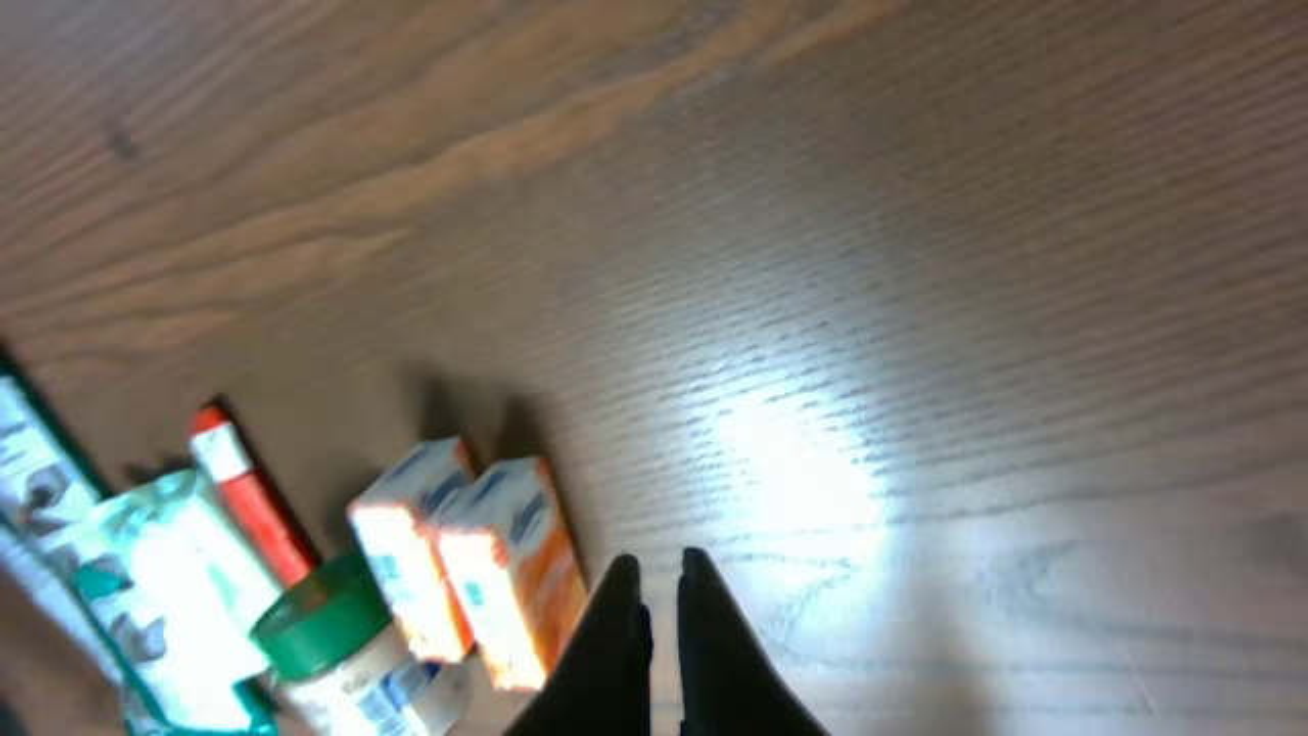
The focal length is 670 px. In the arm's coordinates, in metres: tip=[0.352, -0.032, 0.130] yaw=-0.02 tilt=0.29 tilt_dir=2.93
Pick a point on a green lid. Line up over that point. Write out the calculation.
Green lid: at (330, 614)
Going straight down, the gripper lands at: (770, 320)
Gap right in the image: about -0.166 m
Gap up in the image: about -0.129 m
Image right, in the arm's axes = (cos(yaw), sin(yaw)) = (cos(-0.02), sin(-0.02)) = (1.000, -0.020)
Image up, in the arm's axes = (-sin(yaw), cos(yaw)) = (0.020, 1.000)
Move = gap right * image right + gap up * image up = -0.166 * (1.000, -0.020) + (-0.129) * (0.020, 1.000) = (-0.169, -0.126) m
New position = tip + move = (0.352, -0.032) + (-0.169, -0.126) = (0.183, -0.158) m
Length of the move = sqrt((-0.169)^2 + (-0.126)^2) = 0.211 m
Lined up before the move (within 0.02 m)? 0.211 >= 0.02, so no
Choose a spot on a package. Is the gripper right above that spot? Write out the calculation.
Package: at (505, 544)
Going straight down, the gripper lands at: (770, 320)
Gap right in the image: about -0.082 m
Gap up in the image: about -0.079 m
Image right, in the arm's axes = (cos(yaw), sin(yaw)) = (cos(-0.02), sin(-0.02)) = (1.000, -0.020)
Image up, in the arm's axes = (-sin(yaw), cos(yaw)) = (0.020, 1.000)
Move = gap right * image right + gap up * image up = -0.082 * (1.000, -0.020) + (-0.079) * (0.020, 1.000) = (-0.084, -0.077) m
New position = tip + move = (0.352, -0.032) + (-0.084, -0.077) = (0.268, -0.109) m
Length of the move = sqrt((-0.084)^2 + (-0.077)^2) = 0.114 m
Lined up (within 0.02 m)? 0.114 >= 0.02, so no
